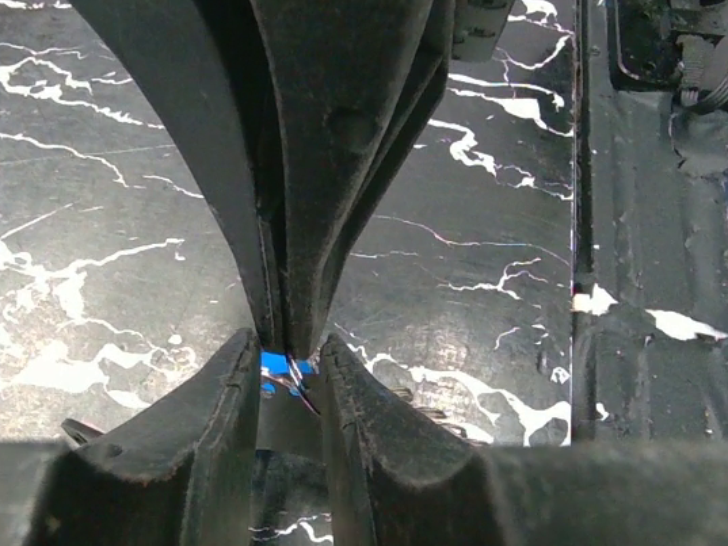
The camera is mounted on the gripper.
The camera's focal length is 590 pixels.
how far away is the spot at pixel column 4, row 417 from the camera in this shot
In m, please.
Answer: 0.186
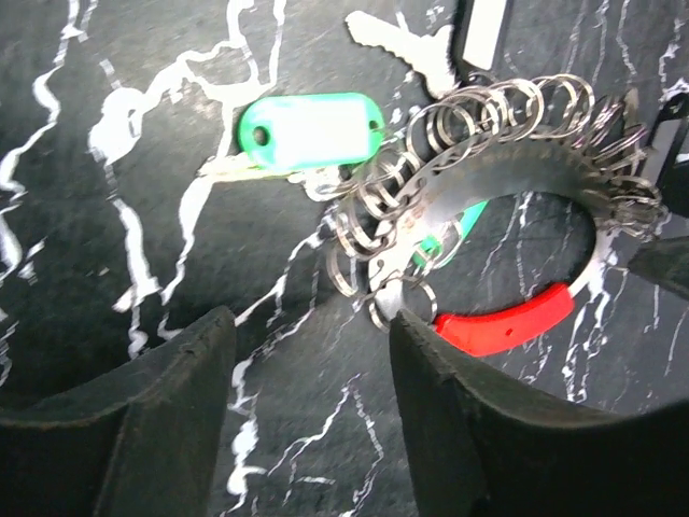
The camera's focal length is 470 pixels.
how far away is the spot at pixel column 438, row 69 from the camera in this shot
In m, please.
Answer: 0.165
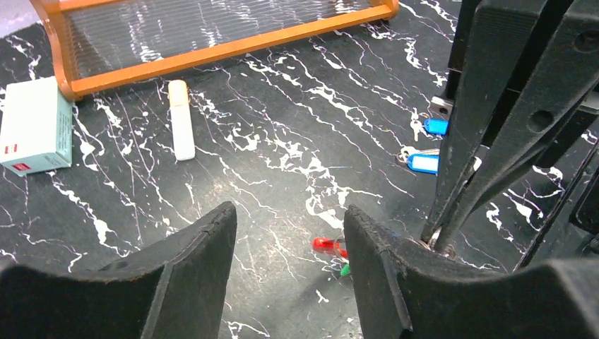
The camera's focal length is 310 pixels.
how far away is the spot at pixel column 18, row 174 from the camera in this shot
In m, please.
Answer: 0.342
